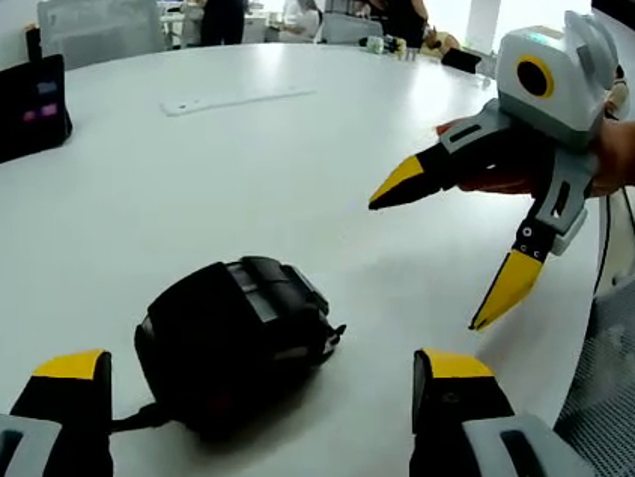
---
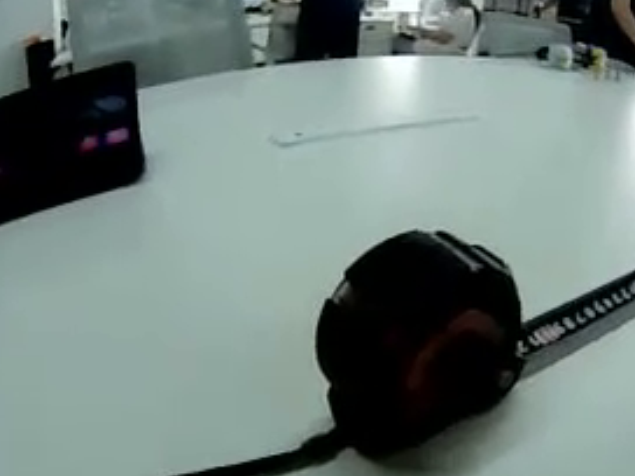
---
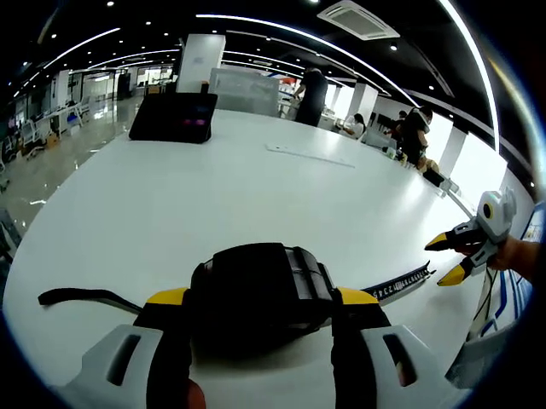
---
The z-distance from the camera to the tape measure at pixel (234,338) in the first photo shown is 0.104 metres.
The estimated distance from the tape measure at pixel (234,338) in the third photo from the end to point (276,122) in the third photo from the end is 0.412 metres.
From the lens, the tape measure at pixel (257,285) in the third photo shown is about 0.072 metres away.
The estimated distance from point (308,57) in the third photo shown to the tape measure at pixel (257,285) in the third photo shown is 6.858 metres.
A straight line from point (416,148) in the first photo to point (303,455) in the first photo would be 0.443 metres long.
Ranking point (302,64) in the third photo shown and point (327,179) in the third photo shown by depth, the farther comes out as point (302,64) in the third photo shown.
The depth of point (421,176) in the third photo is 1.103 metres.
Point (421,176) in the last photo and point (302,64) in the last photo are 6.446 metres apart.
